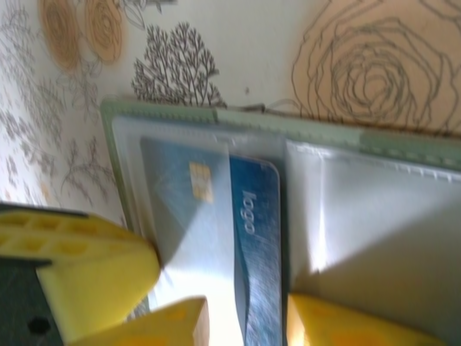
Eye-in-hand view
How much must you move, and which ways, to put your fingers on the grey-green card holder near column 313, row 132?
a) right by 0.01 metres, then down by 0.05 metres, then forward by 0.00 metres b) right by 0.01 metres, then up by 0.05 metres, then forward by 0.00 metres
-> b
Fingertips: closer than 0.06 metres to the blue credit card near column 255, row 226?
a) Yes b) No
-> a
